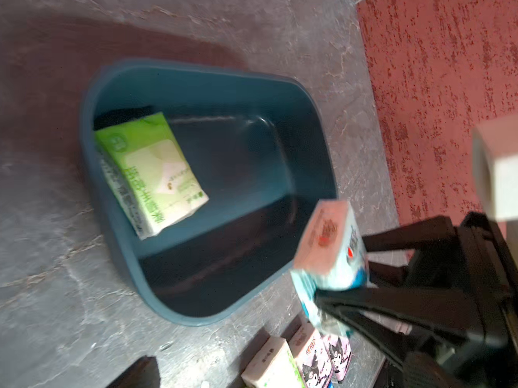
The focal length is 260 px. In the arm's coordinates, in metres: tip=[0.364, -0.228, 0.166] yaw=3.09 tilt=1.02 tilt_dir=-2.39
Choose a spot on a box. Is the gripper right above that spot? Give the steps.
Box: at (196, 317)
Going straight down, the gripper lands at: (130, 320)
Gap right in the picture ≈ 0.016 m
Gap up in the picture ≈ 0.007 m
Picture right, in the arm's axes = (cos(yaw), sin(yaw)) = (cos(3.09), sin(3.09)) = (-0.999, 0.052)
Picture up, in the arm's axes = (-sin(yaw), cos(yaw)) = (-0.052, -0.999)
Move = gap right × picture right + gap up × picture up = 0.016 × (-0.999, 0.052) + 0.007 × (-0.052, -0.999) = (-0.016, -0.006) m
Goal = tip + move = (0.364, -0.228) + (-0.016, -0.006) = (0.348, -0.234) m
Length of the move = √((-0.016)² + (-0.006)²) = 0.017 m
Lined up (within 0.02 m)? 0.017 < 0.02, so yes
